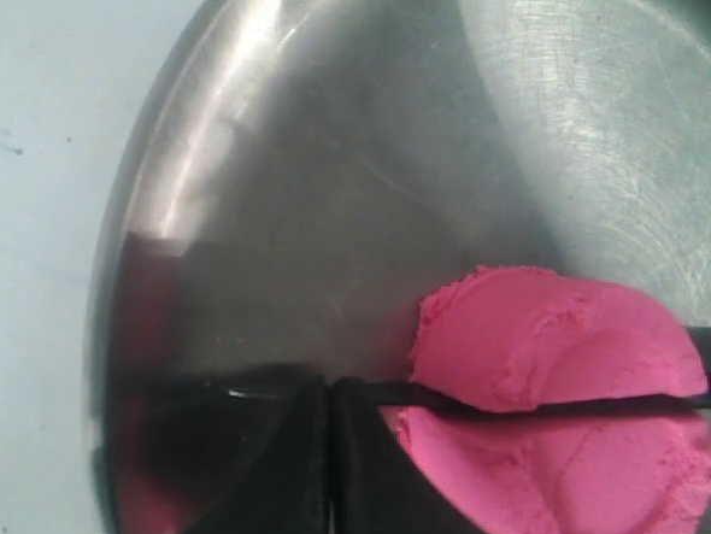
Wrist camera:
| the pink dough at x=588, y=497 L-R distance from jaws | 52 mm to the right |
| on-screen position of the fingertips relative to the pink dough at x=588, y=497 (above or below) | above |
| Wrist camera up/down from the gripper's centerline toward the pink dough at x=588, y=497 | down |
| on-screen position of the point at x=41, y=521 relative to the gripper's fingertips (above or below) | below |
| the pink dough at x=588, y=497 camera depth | 121 mm |
